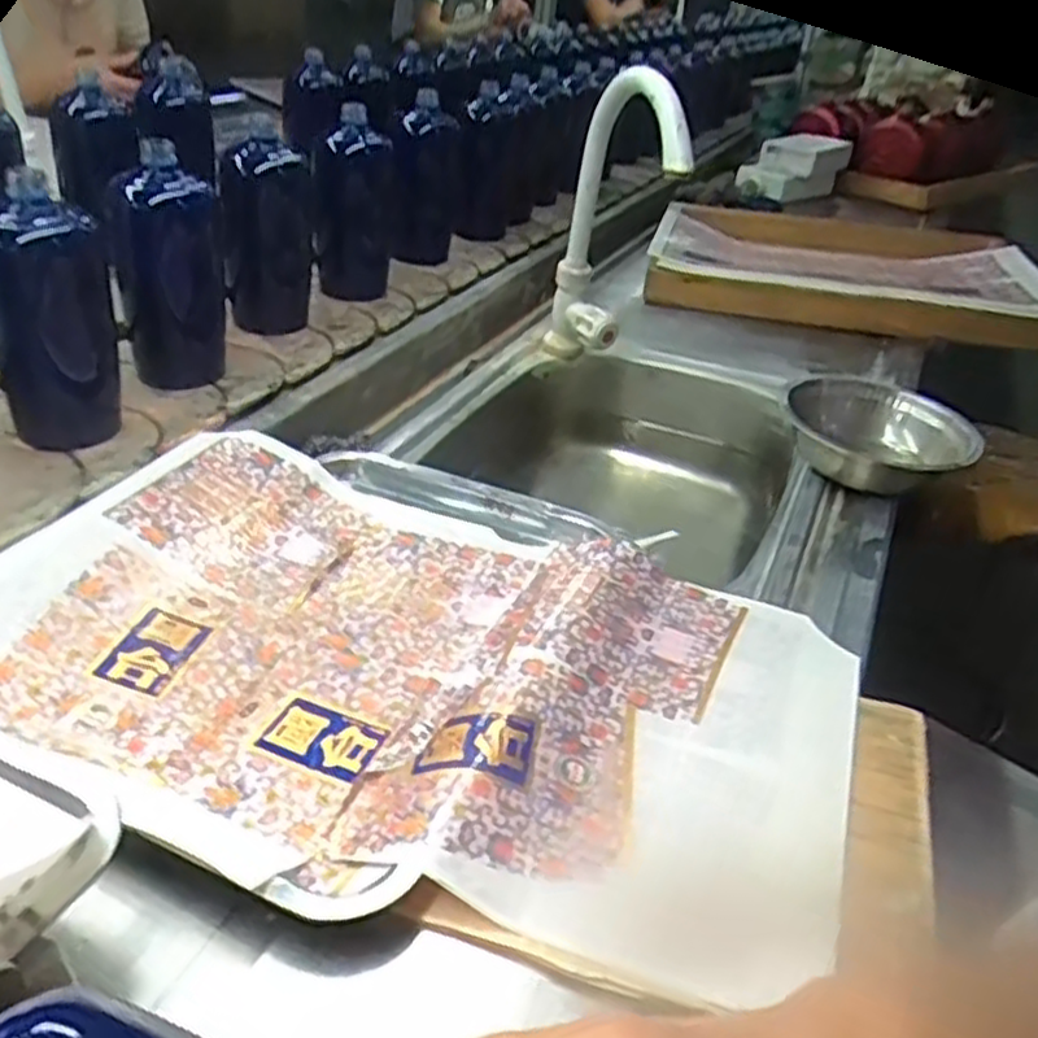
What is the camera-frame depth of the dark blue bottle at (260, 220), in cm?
89.3
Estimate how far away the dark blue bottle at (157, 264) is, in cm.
75.6
